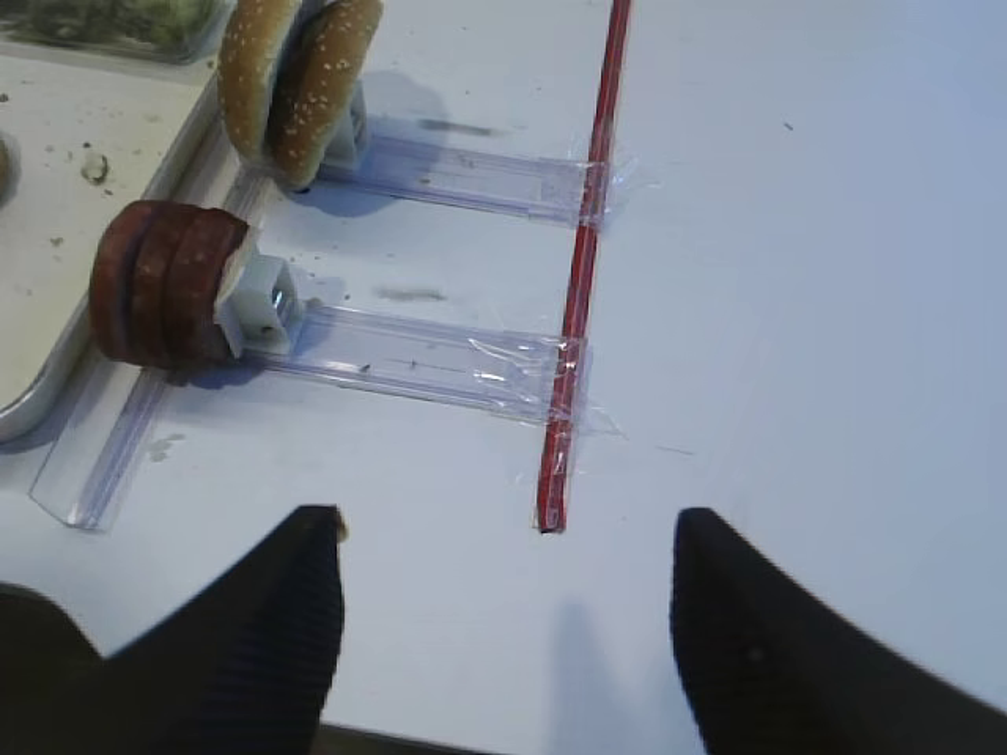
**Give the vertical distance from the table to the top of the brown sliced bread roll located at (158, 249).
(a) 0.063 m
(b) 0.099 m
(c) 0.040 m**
a

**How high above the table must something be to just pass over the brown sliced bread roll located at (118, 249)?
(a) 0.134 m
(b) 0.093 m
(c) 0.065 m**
c

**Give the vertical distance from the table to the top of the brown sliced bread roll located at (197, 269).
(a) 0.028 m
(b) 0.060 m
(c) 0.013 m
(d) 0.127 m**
b

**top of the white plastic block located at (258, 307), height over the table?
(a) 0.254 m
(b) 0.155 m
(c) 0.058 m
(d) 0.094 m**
c

